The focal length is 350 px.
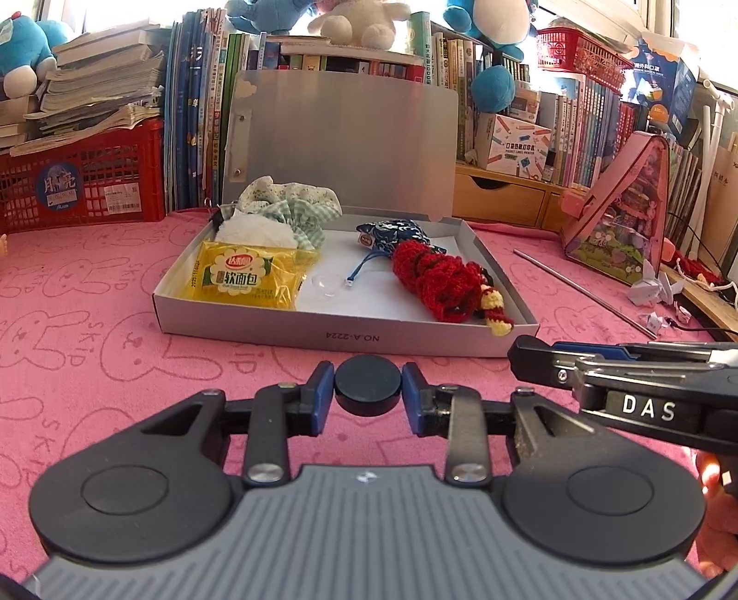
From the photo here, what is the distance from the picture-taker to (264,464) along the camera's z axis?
0.062 metres

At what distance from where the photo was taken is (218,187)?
436mm

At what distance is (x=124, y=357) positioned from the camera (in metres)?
0.203

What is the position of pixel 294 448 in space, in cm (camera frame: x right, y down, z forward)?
(-4.1, 8.8, 17.5)

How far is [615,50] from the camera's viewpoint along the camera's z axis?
0.430 metres

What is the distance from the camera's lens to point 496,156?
498 millimetres

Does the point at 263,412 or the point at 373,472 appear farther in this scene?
the point at 263,412

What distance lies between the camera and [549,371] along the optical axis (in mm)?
154

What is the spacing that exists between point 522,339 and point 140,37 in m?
0.516

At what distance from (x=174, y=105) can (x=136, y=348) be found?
32.9 centimetres

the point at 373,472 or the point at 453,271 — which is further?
the point at 453,271

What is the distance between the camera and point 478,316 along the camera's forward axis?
306mm

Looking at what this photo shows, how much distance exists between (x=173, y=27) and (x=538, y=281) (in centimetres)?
57.9

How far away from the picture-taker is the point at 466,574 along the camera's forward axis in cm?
3.6

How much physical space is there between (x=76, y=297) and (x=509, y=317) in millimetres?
412

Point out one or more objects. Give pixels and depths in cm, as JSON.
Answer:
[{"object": "red crocheted doll", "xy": [438, 282], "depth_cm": 27.4}, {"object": "shallow grey cardboard box", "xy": [351, 335], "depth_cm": 23.5}, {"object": "yellow snack packet", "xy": [242, 277], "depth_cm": 23.6}]

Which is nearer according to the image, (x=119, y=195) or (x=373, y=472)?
(x=373, y=472)

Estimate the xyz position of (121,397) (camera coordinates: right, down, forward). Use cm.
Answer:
(-16.1, 7.0, 17.5)
